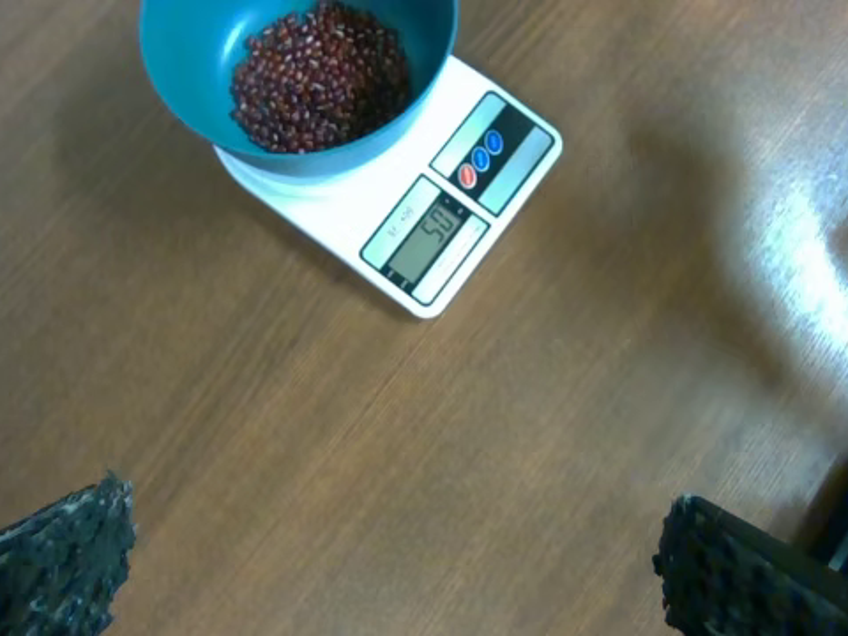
EE vertical move in image to aim at the bowl near x=295, y=80: Up.
sideways alignment to the bowl near x=295, y=80: Left 0.068 m.
